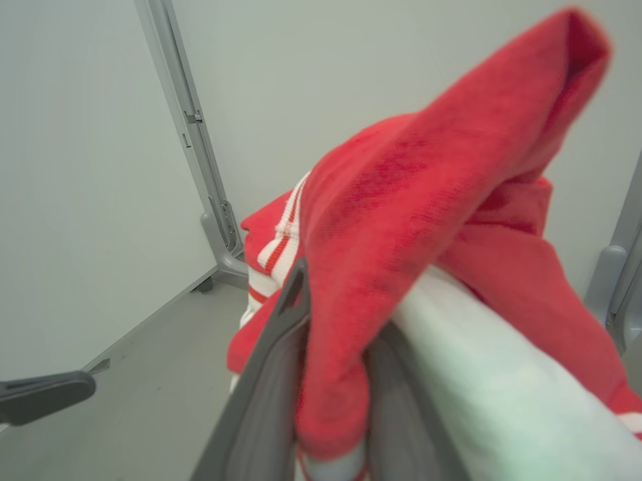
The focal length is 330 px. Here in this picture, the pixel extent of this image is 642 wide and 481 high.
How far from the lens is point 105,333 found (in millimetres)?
740

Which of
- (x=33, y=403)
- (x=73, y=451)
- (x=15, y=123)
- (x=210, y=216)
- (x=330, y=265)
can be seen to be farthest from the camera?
(x=210, y=216)

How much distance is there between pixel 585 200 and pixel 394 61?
43.2 cm

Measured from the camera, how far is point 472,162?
0.064 meters

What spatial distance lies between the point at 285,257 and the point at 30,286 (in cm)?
72.5

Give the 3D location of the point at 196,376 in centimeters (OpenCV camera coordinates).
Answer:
(-28.7, 31.6, 75.5)

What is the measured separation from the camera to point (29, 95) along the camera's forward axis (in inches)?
21.58

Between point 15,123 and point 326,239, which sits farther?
point 15,123

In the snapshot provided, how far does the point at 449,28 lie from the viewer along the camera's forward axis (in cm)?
55.2

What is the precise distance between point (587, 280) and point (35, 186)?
1.070m

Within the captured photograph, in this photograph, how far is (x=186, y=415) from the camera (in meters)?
0.673

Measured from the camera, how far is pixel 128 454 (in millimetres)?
618

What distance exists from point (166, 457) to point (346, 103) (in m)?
0.790

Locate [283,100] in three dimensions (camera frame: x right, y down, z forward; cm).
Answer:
(-8.8, -33.1, 76.8)

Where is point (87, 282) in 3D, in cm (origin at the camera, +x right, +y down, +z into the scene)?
(-49.8, 9.1, 68.9)

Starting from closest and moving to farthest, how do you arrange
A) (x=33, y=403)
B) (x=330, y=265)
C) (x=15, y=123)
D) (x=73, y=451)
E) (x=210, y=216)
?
(x=330, y=265) < (x=33, y=403) < (x=15, y=123) < (x=73, y=451) < (x=210, y=216)

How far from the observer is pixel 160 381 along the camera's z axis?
2.484ft

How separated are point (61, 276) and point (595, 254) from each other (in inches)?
41.18

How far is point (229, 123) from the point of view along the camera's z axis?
876mm

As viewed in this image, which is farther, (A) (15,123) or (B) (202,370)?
(B) (202,370)

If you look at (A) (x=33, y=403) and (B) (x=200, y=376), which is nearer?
(A) (x=33, y=403)

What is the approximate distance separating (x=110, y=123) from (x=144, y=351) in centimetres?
56.4

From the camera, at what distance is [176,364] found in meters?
0.796
